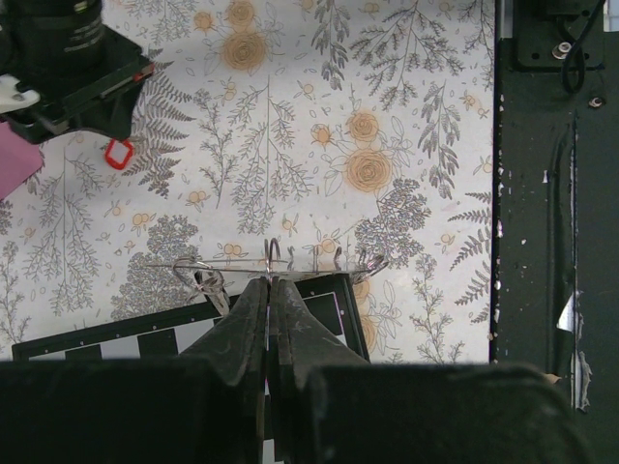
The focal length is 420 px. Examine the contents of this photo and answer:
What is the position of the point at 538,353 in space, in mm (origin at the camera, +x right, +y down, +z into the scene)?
(187, 100, 352)

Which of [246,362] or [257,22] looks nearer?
[246,362]

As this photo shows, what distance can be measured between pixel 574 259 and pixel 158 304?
365 mm

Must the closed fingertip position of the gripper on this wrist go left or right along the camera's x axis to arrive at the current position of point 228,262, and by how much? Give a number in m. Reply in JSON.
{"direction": "left", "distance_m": 0.062}

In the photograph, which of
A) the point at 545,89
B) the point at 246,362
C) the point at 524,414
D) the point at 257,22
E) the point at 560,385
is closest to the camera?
the point at 524,414

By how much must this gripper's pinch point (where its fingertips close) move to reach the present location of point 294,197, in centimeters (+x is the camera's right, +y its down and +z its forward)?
(-0.2, -5.2, 23.6)

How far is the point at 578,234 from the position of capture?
0.361 metres

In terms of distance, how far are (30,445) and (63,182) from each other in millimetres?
444

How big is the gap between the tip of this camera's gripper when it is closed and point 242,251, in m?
0.238

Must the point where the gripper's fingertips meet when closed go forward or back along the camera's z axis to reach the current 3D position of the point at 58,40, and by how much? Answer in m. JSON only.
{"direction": "forward", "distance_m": 0.075}

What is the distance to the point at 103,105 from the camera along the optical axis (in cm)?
29.6

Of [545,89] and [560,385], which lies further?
[545,89]

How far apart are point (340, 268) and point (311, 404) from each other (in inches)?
13.51

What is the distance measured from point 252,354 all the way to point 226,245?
31.1 cm

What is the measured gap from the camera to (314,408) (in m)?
0.032

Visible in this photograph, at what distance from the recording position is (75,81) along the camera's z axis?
245mm

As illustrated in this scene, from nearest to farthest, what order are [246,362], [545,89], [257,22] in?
[246,362] < [545,89] < [257,22]

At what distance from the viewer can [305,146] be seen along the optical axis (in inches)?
15.40

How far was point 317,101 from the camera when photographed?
39.6 cm

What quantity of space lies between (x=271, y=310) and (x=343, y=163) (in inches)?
11.53

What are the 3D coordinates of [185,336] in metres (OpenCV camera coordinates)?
(-0.108, 0.091, 0.353)

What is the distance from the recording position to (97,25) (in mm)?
238

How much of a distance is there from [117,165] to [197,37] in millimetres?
153

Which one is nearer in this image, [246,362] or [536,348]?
[246,362]

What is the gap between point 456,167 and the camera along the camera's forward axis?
14.93 inches

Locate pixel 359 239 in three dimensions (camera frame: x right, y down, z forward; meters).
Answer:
(0.044, 0.007, 0.376)

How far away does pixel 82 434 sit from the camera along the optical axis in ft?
0.094
